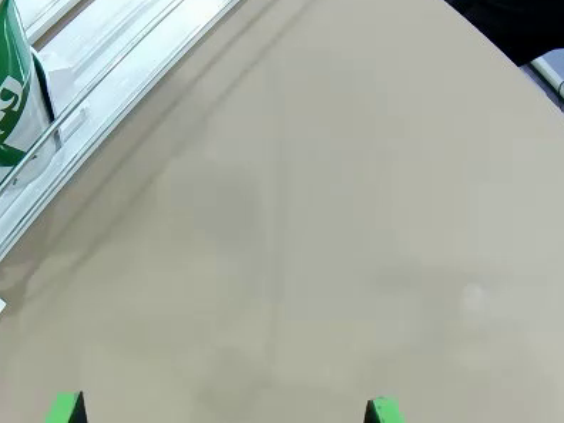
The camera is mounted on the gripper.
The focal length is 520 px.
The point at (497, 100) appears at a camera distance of 35.6 cm.
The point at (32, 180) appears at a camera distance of 24.5 cm.
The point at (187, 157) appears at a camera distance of 27.8 cm.
